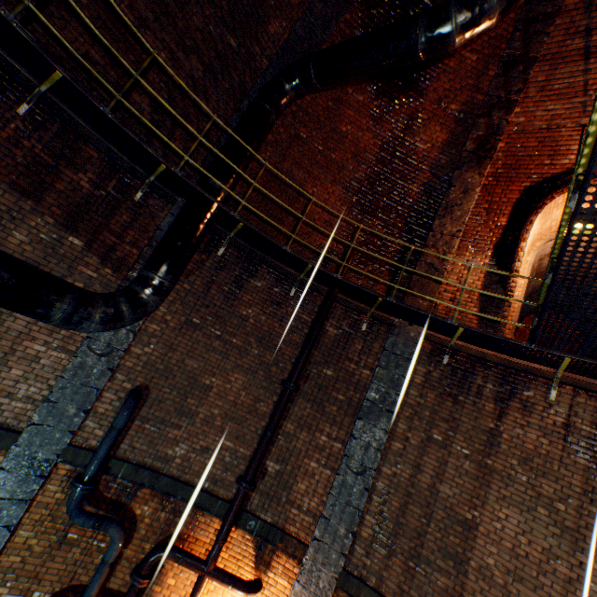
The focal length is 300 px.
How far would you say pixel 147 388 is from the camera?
5.85 metres

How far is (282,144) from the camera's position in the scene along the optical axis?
22.9ft

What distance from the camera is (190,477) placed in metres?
5.92

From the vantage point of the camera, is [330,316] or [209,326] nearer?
[209,326]

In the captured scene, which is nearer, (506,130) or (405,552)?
(405,552)

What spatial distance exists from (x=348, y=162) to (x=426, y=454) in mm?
6715

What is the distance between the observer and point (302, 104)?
6.85 metres

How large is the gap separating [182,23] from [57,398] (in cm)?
705

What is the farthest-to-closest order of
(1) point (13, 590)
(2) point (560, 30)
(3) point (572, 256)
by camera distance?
(2) point (560, 30)
(1) point (13, 590)
(3) point (572, 256)

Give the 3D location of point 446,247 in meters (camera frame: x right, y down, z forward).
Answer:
(3.46, -1.19, 6.98)

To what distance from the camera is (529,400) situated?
5.70 m

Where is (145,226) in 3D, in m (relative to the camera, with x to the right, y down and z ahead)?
(-2.99, -1.42, 5.86)

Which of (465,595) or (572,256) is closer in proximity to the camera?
(572,256)

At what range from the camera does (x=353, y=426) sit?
636 centimetres

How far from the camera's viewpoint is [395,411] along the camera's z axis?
6.18m

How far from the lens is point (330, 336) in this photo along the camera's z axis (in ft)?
22.8

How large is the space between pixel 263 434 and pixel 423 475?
322cm

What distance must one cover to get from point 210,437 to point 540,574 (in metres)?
5.96

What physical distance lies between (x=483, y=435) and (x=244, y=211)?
6766 millimetres

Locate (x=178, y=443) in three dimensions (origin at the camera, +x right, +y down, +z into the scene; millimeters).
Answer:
(-2392, 2895, 5957)

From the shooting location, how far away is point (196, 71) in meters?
5.91

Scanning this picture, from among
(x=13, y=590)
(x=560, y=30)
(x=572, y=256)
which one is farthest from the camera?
(x=560, y=30)

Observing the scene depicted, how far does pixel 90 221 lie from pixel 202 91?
11.2ft
